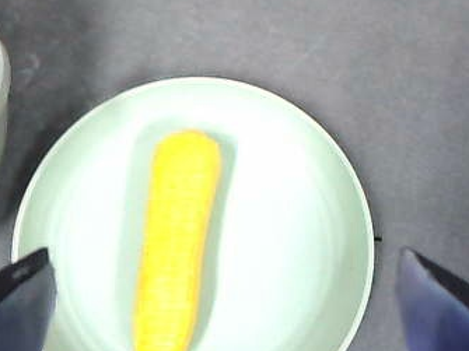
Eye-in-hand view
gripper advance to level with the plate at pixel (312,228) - 0.218 m
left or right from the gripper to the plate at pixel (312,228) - right
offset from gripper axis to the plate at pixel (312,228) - right: 0.052 m, down: 0.113 m
